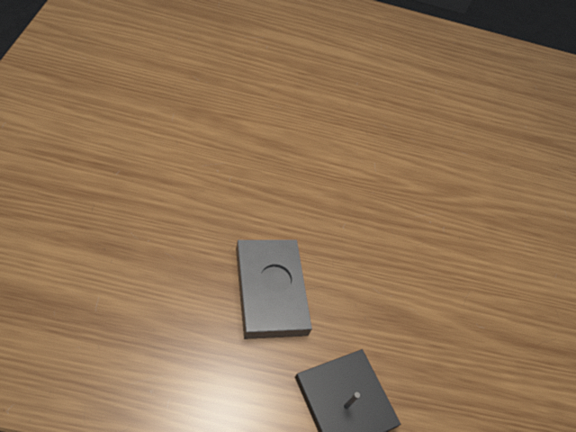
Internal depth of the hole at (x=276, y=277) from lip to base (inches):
0.2
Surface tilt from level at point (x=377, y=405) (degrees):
0
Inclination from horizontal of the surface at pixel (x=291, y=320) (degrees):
0
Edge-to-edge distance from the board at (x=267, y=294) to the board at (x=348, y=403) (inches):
1.2
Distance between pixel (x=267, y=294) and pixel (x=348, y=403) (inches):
4.6
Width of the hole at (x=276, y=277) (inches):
1.2
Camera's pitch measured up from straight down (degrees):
38
